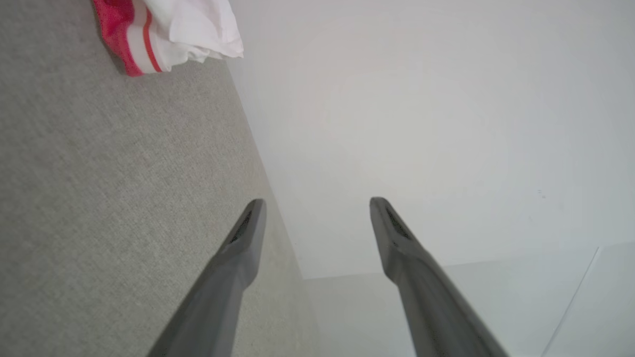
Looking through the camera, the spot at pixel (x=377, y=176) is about 24 inches away.
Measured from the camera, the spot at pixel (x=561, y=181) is 22 inches away.
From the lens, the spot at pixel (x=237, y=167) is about 13 inches away.
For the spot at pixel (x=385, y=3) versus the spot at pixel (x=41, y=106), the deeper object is the spot at pixel (x=385, y=3).
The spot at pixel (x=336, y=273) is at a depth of 33 inches.
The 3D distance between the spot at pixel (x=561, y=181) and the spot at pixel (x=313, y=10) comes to 25 inches.
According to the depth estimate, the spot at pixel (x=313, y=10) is 17 inches from the camera.
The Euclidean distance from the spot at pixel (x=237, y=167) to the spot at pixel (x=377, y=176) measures 14 inches.
